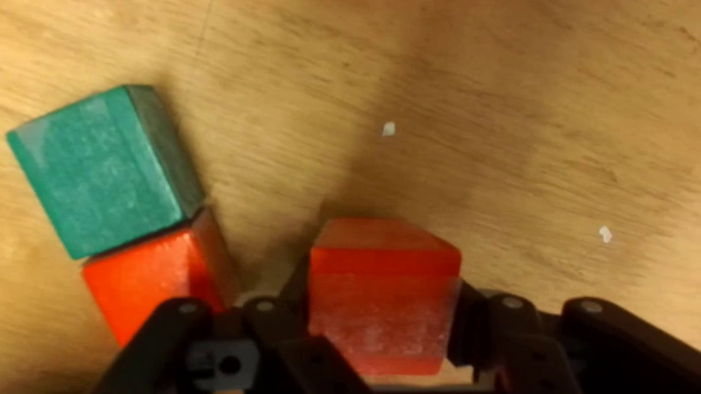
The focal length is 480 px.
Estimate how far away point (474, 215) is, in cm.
16.3
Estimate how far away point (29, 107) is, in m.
0.154
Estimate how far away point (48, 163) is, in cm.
13.1
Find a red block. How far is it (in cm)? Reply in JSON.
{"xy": [383, 313], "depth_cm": 13.1}
